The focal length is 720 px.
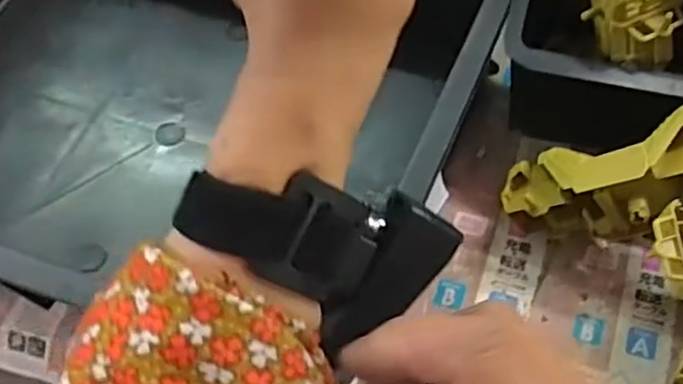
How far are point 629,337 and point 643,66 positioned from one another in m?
0.177

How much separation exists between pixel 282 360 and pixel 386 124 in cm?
34.6

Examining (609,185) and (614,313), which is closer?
(609,185)

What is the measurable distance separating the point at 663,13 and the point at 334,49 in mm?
265

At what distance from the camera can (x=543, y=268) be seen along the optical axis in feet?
1.552

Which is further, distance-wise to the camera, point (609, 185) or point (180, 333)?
point (609, 185)

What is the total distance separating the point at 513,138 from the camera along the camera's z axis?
1.741ft

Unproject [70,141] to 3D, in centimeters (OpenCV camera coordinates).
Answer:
(-19.4, -3.5, 59.5)

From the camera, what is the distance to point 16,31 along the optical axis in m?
0.662

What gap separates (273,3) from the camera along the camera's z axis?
23.3cm

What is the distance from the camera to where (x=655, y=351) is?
429 mm

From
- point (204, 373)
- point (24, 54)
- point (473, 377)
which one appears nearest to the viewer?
point (473, 377)

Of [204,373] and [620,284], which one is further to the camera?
[620,284]

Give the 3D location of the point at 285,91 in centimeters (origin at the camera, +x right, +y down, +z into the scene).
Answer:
(-1.6, -3.0, 23.1)

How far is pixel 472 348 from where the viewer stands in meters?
0.195

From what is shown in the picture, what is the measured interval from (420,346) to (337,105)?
0.263 ft

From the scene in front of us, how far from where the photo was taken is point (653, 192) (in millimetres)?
403

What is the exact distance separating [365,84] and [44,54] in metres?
0.477

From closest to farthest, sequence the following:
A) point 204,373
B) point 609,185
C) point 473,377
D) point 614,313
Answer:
point 473,377 < point 204,373 < point 609,185 < point 614,313

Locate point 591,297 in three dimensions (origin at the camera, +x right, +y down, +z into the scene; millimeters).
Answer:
(166, 70, 455)

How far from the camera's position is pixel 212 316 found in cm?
21.8

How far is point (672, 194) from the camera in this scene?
1.298ft

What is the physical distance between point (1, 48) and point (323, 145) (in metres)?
0.503
